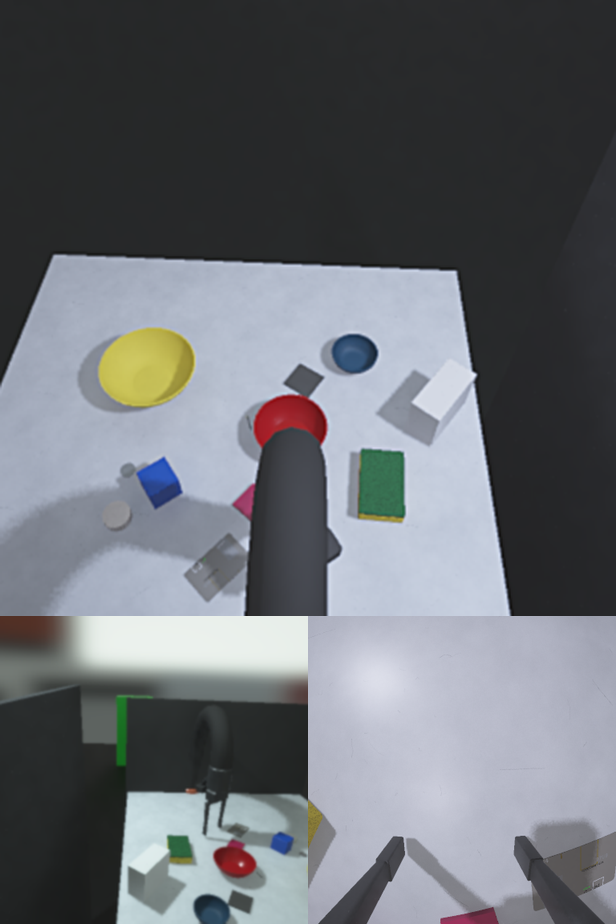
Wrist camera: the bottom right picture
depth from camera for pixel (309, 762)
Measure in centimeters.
13.7 cm
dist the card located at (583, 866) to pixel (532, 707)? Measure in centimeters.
13.6 cm
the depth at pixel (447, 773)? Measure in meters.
0.139 m
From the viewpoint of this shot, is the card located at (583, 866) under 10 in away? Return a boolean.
True
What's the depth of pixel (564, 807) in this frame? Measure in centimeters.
14.2 cm
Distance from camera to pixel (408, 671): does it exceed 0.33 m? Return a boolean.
False
